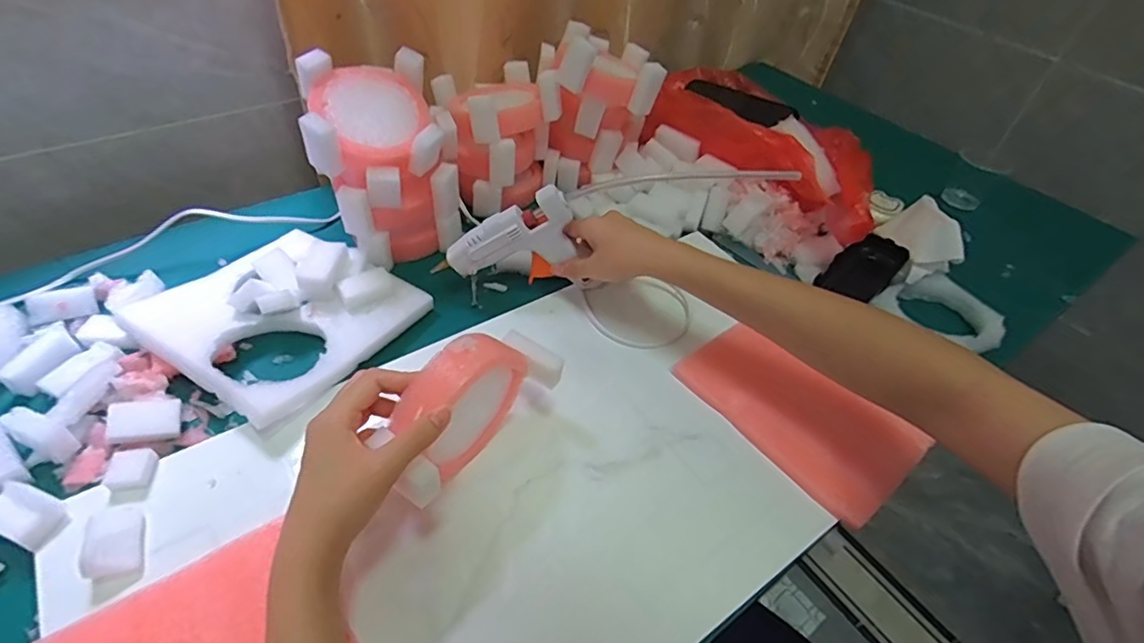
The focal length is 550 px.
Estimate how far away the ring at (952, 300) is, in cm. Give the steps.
Opposite edges: (886, 288), (1002, 341)
Physical span: about 12.4 cm
Span in pixels = sqrt((1002 - 886)^2 + (341 - 288)^2) = 128 px
Distance from the camera = focal length * physical span / span in pixels = 550 * 12.4 / 128 = 53.3 cm
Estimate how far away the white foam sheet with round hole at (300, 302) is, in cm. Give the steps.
Opposite edges: (113, 316), (433, 302)
Physical span: about 27.3 cm
Span in pixels = sqrt((433 - 113)^2 + (316 - 302)^2) = 320 px
Distance from the camera = focal length * physical span / span in pixels = 550 * 27.3 / 320 = 46.9 cm
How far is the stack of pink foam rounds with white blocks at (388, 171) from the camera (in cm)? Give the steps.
Opposite edges: (320, 49), (399, 263)
Physical span: about 21.1 cm
Span in pixels = sqrt((399 - 320)^2 + (263 - 49)^2) = 228 px
Distance from the camera = focal length * physical span / span in pixels = 550 * 21.1 / 228 = 50.9 cm
